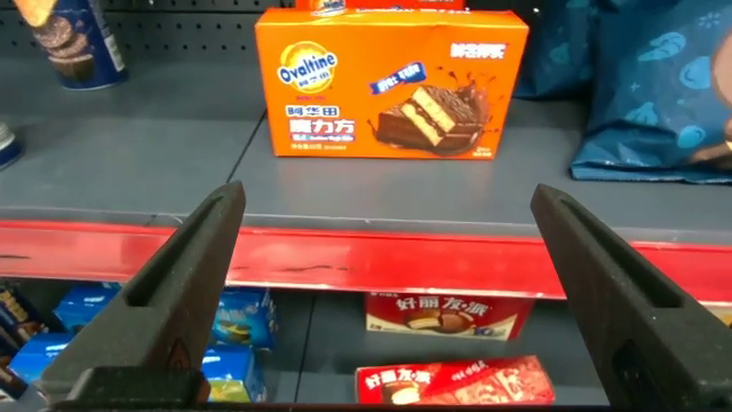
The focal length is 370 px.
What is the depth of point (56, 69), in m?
0.383
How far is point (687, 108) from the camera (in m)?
0.258
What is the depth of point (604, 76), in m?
0.303
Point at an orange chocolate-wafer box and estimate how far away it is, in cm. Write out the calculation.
Position in the image: (389, 84)
Opposite edges: (263, 81), (513, 85)
Apparent size = sqrt((513 - 263)**2 + (85 - 81)**2) = 250 px
Actual size ~ 18.3 cm
Depth = focal length * actual size / apparent size = 370 * 18.3 / 250 = 27.1 cm
